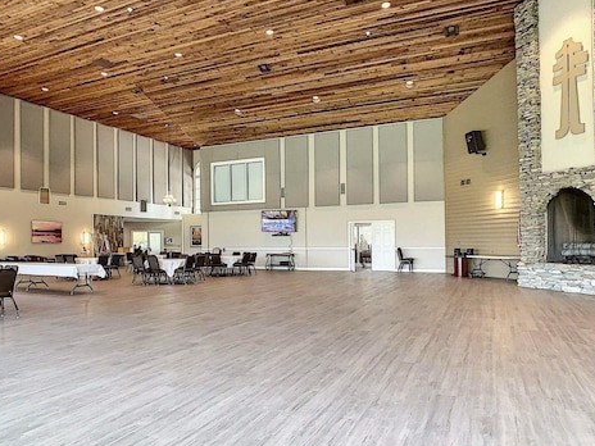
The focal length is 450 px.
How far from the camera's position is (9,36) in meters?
10.7

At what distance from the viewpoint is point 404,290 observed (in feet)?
33.2

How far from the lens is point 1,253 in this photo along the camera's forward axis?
1483 centimetres

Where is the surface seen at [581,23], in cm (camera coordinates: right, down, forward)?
(537, -375, 886)

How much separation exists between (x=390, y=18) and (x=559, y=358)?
805 cm

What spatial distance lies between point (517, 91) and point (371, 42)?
3603mm

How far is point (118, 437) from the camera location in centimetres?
250

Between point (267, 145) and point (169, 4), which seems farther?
point (267, 145)

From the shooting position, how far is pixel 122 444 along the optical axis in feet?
7.93

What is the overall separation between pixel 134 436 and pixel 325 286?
29.3ft

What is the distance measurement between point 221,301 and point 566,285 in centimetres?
694

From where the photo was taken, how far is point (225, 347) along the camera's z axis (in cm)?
466

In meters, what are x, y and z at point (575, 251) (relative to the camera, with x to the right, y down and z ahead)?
(5.96, 0.64, 9.72)

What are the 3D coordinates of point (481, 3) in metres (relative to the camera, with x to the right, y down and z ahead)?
(3.71, -4.41, 9.47)

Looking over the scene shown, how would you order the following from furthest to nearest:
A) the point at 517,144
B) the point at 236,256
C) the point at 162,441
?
the point at 236,256 → the point at 517,144 → the point at 162,441

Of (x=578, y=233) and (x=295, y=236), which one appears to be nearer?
(x=578, y=233)

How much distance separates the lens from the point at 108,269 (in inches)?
585

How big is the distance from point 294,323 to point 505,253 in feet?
28.1

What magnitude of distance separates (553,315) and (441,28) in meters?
6.87

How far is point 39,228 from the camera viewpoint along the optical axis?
15.9 m

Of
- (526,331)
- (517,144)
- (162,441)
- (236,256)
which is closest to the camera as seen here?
(162,441)

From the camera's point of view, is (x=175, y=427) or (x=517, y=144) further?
(x=517, y=144)

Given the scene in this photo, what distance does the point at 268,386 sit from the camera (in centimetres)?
339
